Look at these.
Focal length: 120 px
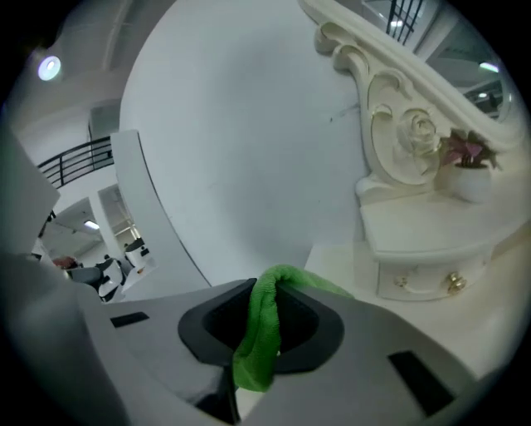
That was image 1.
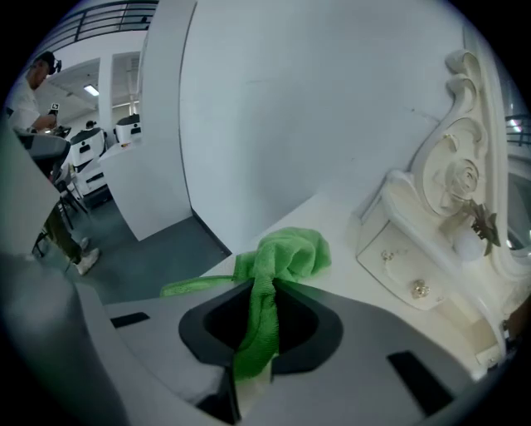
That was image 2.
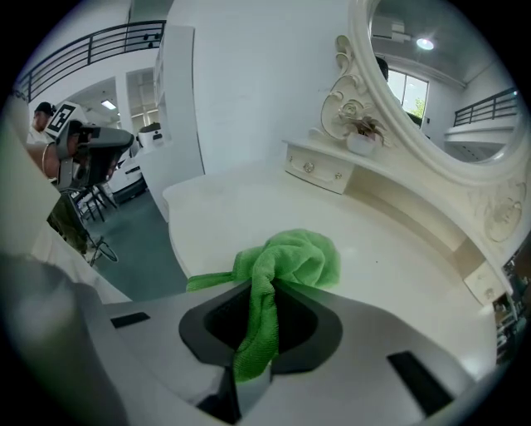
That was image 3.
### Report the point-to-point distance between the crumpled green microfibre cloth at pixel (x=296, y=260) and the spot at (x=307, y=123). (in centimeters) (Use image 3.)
45.1 cm

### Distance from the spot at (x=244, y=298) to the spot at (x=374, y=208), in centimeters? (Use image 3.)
31.4 cm

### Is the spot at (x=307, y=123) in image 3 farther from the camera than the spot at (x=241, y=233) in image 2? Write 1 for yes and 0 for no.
0

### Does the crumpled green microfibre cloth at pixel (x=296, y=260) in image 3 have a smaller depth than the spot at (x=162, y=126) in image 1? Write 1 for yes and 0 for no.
1

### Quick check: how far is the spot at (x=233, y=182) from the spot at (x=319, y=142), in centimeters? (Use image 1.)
25.0 cm

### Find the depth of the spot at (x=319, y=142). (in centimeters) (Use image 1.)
20.7 cm

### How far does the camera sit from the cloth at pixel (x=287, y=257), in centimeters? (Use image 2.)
11.0 cm

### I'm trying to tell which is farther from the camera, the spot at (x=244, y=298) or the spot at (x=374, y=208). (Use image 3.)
the spot at (x=374, y=208)

